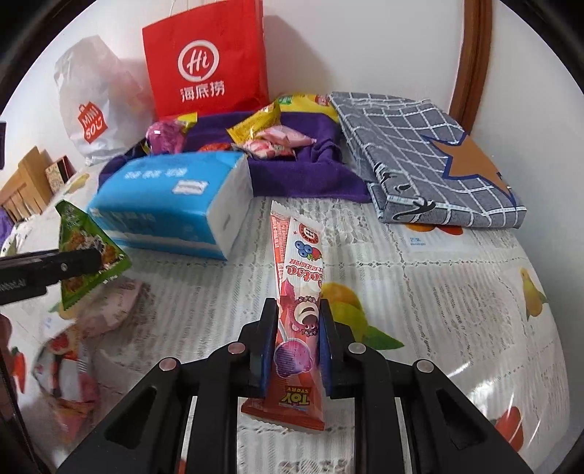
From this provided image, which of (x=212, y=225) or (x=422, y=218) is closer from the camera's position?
(x=212, y=225)

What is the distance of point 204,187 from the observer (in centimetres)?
14.5

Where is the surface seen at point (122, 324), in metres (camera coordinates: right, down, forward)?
(-0.136, 0.060, 0.130)

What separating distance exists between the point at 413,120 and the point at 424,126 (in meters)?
0.025

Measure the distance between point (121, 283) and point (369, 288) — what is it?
19.7cm

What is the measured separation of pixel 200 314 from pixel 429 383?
0.468 ft

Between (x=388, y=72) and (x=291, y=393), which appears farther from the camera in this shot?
(x=388, y=72)

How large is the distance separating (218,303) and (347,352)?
0.105 meters

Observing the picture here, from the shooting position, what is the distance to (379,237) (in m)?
0.192

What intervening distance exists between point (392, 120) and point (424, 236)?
262 millimetres

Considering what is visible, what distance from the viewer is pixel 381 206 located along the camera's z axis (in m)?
0.207

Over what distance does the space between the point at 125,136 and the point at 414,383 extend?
56.0 cm

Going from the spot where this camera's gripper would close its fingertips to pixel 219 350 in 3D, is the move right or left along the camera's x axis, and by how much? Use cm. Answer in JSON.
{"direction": "left", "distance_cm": 2.9}

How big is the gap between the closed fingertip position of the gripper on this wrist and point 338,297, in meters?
0.038

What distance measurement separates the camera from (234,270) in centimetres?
16.9

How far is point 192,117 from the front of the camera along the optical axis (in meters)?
0.286

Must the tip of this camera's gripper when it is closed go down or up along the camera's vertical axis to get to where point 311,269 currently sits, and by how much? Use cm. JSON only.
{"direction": "up", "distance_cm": 2.6}

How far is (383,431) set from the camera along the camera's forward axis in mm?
40

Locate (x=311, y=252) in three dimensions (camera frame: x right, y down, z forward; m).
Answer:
(0.008, 0.002, 0.118)

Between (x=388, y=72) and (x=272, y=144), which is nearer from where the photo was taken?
(x=272, y=144)

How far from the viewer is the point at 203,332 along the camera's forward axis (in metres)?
0.134

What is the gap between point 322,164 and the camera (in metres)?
0.206

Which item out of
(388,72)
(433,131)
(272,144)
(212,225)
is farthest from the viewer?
(388,72)

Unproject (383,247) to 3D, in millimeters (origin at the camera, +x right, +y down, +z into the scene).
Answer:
(76, 0, 184)

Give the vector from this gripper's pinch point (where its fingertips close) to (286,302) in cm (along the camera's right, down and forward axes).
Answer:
(-0.5, -1.2, -2.9)

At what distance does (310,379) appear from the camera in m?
0.087

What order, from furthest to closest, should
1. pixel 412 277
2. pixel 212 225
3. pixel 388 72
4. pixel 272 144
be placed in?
pixel 388 72, pixel 272 144, pixel 412 277, pixel 212 225
